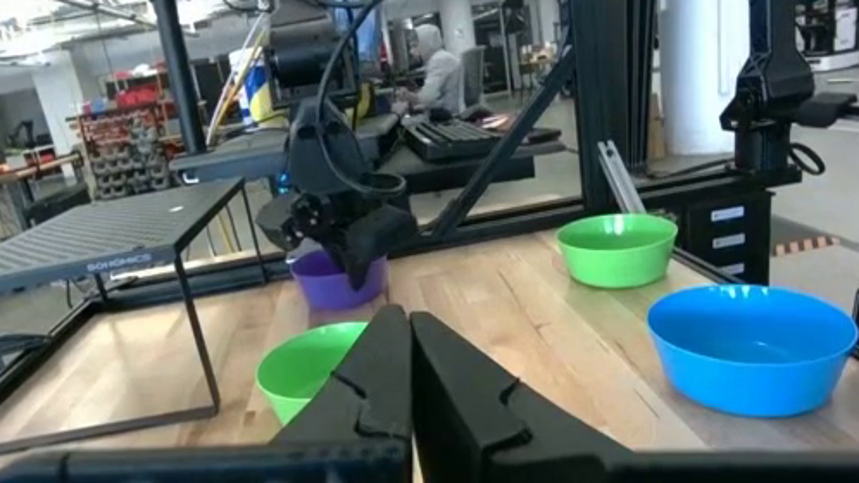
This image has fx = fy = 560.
**Question:** Need the left-right offset of the green bowl located at (299, 363) wrt the fingertips. Use a full sentence.
**Answer:** The side-to-side move that centers the gripper on the green bowl located at (299, 363) is 6.5 cm to the left.

**Question:** Can you tell me how I should move the hand, sideways, vertically and forward or back, to get to the blue bowl located at (756, 342)? Use a full sentence.
**Answer:** Along the gripper's own axes, the blue bowl located at (756, 342) is offset from the fingertips by 27.7 cm to the right, 15.6 cm down and 25.9 cm forward.

**Question:** What distance along the pointing axis separates the jaws from the green bowl located at (299, 363)? Use a full sentence.
**Answer:** Along where the gripper points, the separation between its tips and the green bowl located at (299, 363) is 30.6 cm.

